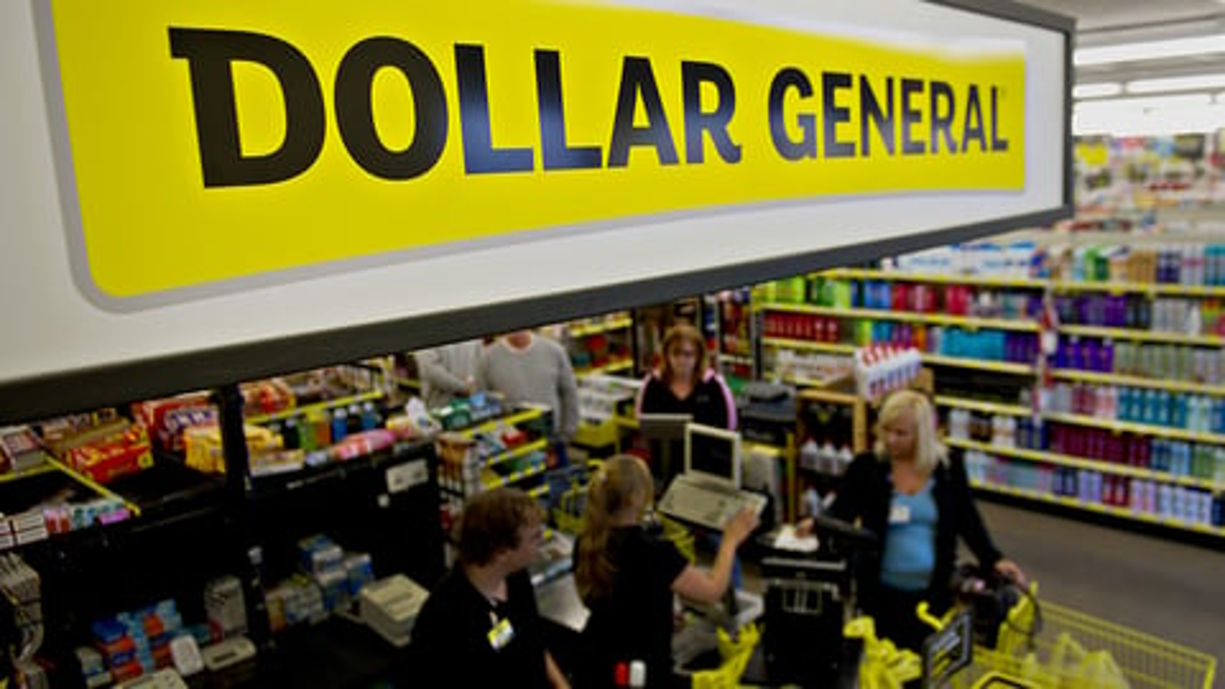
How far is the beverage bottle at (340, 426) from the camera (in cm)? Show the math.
Opposite edges: (339, 408), (339, 440)
Actual size ≈ 18.6 cm
Size in pixels = 440 - 408 = 32 px
Focal length ≈ 910 px
Distance = focal length · actual size / size in pixels = 910 · 18.6 / 32 = 528.9 cm
